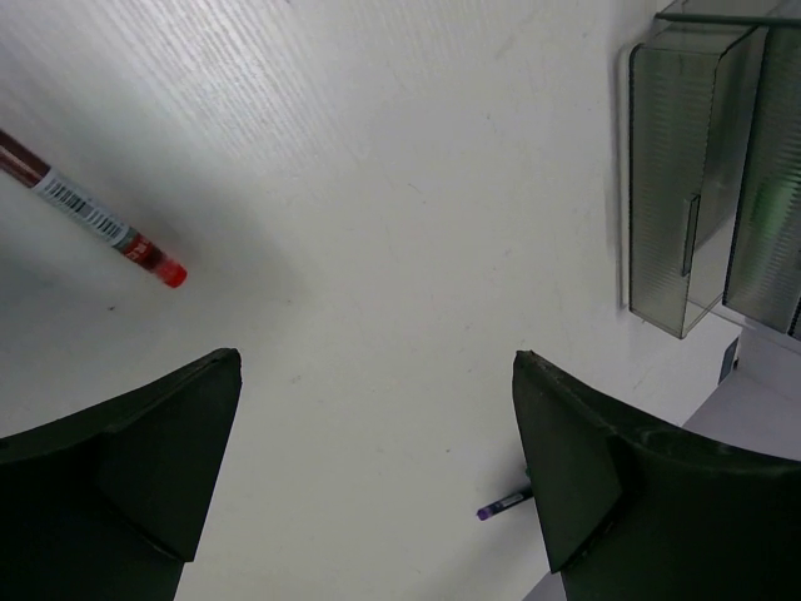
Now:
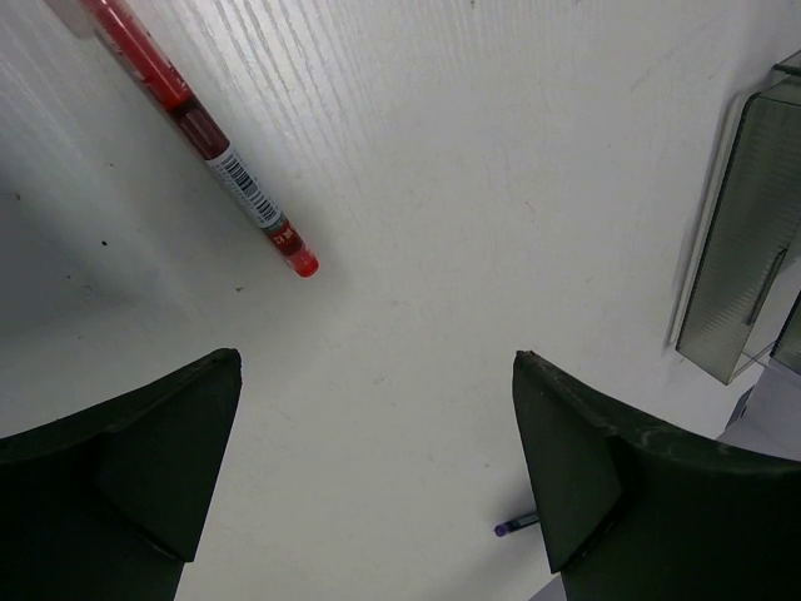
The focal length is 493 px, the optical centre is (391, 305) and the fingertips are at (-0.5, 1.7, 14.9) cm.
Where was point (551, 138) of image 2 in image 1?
[417, 118]
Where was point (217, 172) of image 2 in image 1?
[45, 197]
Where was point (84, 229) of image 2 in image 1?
out of view
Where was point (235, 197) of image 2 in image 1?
[74, 217]
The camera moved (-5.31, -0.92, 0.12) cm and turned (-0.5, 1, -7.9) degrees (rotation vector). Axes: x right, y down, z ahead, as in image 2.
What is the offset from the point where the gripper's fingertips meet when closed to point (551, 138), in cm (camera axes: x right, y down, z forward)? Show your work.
In image 1: (417, 118)
Lens distortion: small
With the camera's turn undone = (417, 118) rotated by (0.5, -1, 7.9) degrees = (434, 118)
Shift in x = 434 − 551 = -117 px
Pixels from centre = 434 − 391 = 43 px
Depth = (focal length × move right − pixels from centre × move ahead) ÷ shift = (493 × (-5.31) − 43 × 0.12) ÷ (-117) = (-2617.83 − 5.16) ÷ (-117) = -2622.99 ÷ (-117) = 22.4 cm
Right of the camera = (x − centre x) × depth ÷ focal length = (551 − 391) × 22.4 ÷ 493 = 7.3 cm
Down from the camera = (y − centre y) × depth ÷ focal length = (138 − 305) × 22.4 ÷ 493 = -7.6 cm
Offset = (right, down, depth) − fingertips = (7.3, -7.6, 22.4) − (-0.5, 1.7, 14.9) = (7.8, -9.3, 7.5) cm
Between the fingers? no
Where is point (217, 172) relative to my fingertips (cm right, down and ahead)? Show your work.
In image 1: (45, 197)
Lens distortion: small
With the camera's turn undone = (45, 197) rotated by (0.5, -1, 7.9) degrees = (50, 143)
Shift in x = 50 − 217 = -167 px
Pixels from centre = 50 − 391 = -341 px
Depth = (focal length × move right − pixels from centre × move ahead) ÷ shift = (493 × (-5.31) − (-341) × 0.12) ÷ (-167) = (-2617.83 − (-40.92)) ÷ (-167) = -2576.91 ÷ (-167) = 15.4 cm
Right of the camera = (x − centre x) × depth ÷ focal length = (217 − 391) × 15.4 ÷ 493 = -5.4 cm
Down from the camera = (y − centre y) × depth ÷ focal length = (172 − 305) × 15.4 ÷ 493 = -4.2 cm
Offset = (right, down, depth) − fingertips = (-5.4, -4.2, 15.4) − (-0.5, 1.7, 14.9) = (-4.9, -5.9, 0.5) cm
Between the fingers? no
